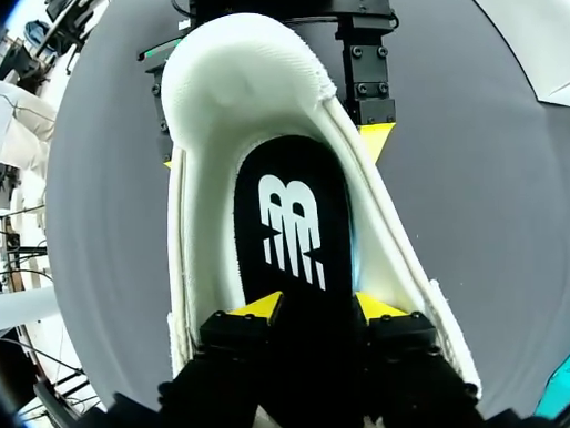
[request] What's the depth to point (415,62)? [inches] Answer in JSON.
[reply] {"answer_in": 5.7}
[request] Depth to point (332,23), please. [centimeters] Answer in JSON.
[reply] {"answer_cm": 15.8}
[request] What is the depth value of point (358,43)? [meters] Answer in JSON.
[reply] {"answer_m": 0.090}
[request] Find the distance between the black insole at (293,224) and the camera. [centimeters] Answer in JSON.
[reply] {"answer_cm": 10.6}
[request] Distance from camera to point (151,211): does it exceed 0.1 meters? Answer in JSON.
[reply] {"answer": true}
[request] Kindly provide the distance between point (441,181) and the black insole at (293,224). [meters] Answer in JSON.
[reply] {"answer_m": 0.116}
